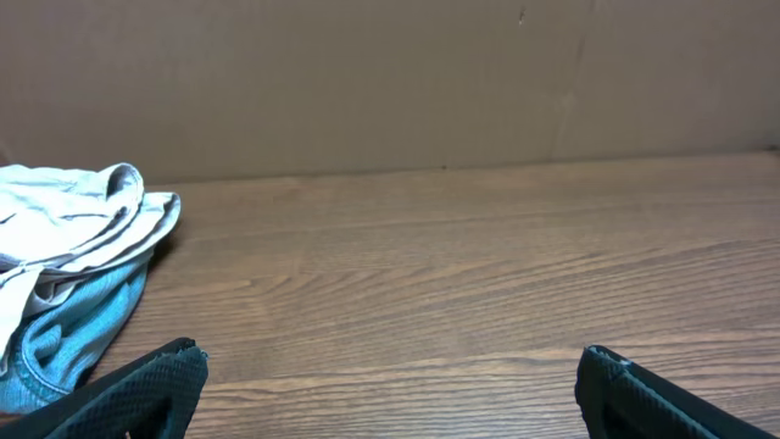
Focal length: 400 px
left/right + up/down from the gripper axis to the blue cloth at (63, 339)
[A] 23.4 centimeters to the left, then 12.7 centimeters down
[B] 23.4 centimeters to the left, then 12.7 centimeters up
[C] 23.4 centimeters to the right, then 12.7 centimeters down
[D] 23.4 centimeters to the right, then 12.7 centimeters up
A
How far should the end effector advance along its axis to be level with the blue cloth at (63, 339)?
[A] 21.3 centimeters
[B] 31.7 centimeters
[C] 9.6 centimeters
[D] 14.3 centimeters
D
